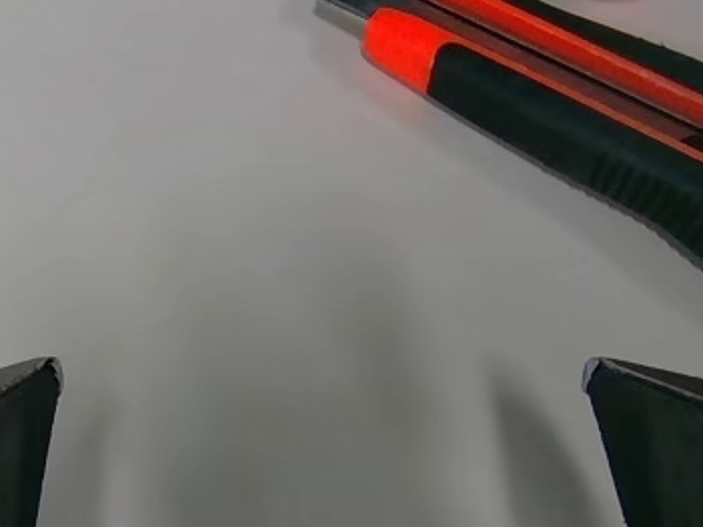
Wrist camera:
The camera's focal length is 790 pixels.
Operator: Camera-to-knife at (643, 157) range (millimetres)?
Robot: 150
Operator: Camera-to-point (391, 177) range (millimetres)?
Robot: 155
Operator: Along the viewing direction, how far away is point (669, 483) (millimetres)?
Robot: 87
